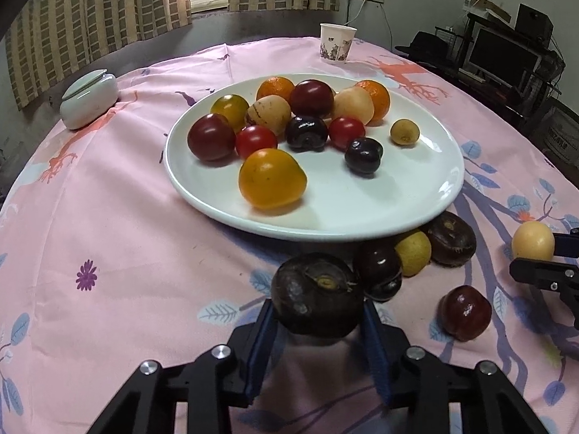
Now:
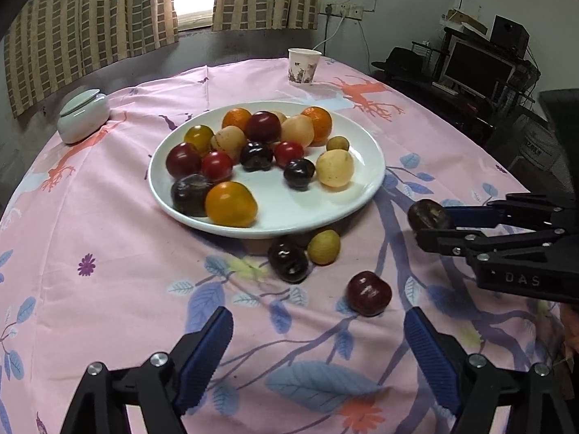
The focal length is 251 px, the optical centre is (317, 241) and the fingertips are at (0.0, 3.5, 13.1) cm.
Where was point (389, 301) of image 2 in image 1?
[488, 322]
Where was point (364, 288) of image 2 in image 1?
[465, 308]
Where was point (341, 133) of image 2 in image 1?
[400, 112]
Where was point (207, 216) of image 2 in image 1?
[249, 204]
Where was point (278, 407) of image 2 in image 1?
out of view
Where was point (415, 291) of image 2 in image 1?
[502, 305]
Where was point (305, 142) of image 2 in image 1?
[365, 119]
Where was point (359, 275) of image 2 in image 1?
[457, 291]
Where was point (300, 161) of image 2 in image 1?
[366, 140]
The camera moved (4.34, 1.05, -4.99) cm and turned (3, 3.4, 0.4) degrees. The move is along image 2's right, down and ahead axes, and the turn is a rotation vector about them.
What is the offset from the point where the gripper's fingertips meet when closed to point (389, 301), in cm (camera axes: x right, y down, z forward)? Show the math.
Same point in image 1: (488, 322)
Lens distortion: too large to triangulate
Depth ≈ 16.8 cm
Right of the camera ≈ 5.1 cm
Down from the camera ≈ 4.2 cm
Offset = (right, down, depth) - fingertips = (5.1, 4.2, 16.8) - (0.0, 3.5, 13.1) = (5.1, 0.7, 3.7) cm
Between the fingers? no
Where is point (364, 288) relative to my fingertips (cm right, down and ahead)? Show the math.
Same point in image 1: (465, 308)
Lens distortion: too large to triangulate
Depth ≈ 16.7 cm
Right of the camera = (x - centre x) × depth / focal length = (364 - 317) × 16.7 / 251 = 3.1 cm
Down from the camera = (y - centre y) × depth / focal length = (288 - 241) × 16.7 / 251 = 3.1 cm
Offset = (right, down, depth) - fingertips = (3.1, 3.1, 16.7) - (0.0, 3.5, 13.1) = (3.1, -0.4, 3.6) cm
Between the fingers? no
